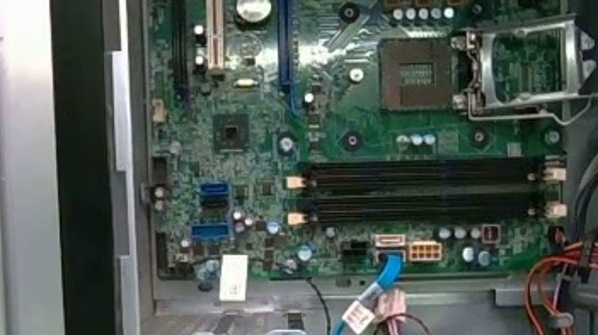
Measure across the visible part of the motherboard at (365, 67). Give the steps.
Real span ~ 24.3 cm
Edges: (148, 70), (569, 66)
Span in pixels = sqrt((569 - 148)**2 + (70 - 66)**2) = 421 px
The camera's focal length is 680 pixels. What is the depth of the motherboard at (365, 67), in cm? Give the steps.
Distance from the camera = focal length * real span / span in pixels = 680 * 24.3 / 421 = 39.2 cm
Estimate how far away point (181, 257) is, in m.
0.396
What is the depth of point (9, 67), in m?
0.416
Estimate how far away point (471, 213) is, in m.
0.396
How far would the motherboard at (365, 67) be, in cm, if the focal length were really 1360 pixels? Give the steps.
Distance from the camera = focal length * real span / span in pixels = 1360 * 24.3 / 421 = 78.5 cm
